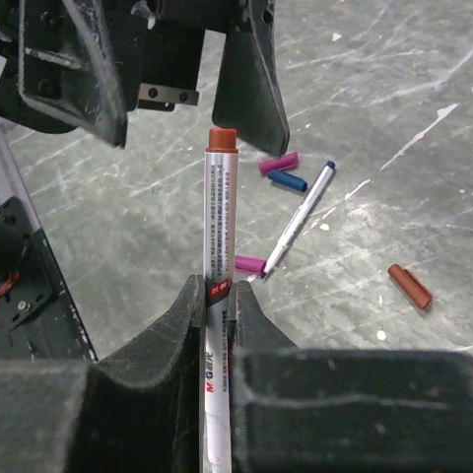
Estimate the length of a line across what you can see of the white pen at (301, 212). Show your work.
Real span ≈ 13.1 cm
Endpoints: (263, 275), (333, 163)
Span in the image = sqrt((333 - 263)^2 + (275 - 163)^2) = 132 px
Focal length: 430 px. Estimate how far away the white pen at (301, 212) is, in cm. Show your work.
Distance from the camera = focal length * real span / span in the image = 430 * 13.1 / 132 = 42.7 cm
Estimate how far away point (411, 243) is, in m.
0.364
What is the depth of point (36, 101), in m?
0.201
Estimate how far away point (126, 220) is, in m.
0.503
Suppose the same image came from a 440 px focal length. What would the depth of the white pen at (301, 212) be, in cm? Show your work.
Distance from the camera = focal length * real span / span in the image = 440 * 13.1 / 132 = 43.7 cm
